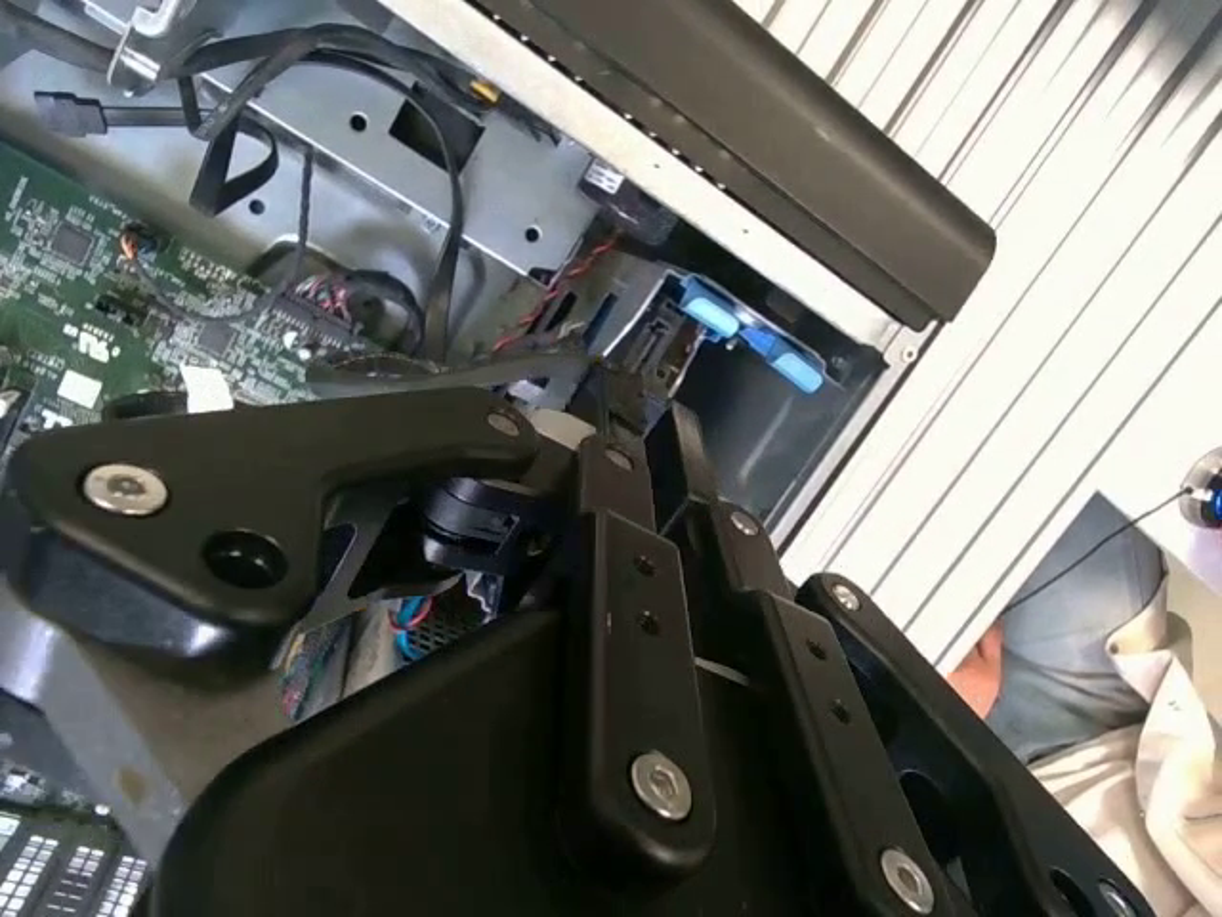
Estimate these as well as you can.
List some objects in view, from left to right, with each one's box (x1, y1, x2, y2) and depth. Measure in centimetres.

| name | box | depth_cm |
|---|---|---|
| green circuit board | [0, 143, 361, 455] | 29.6 |
| black cable | [0, 0, 115, 73] | 17.7 |
| black cable | [101, 105, 187, 128] | 27.3 |
| black cable | [166, 23, 475, 88] | 20.4 |
| black cable | [178, 78, 279, 216] | 23.3 |
| black cable | [302, 50, 466, 361] | 24.2 |
| black cable | [334, 269, 424, 353] | 30.6 |

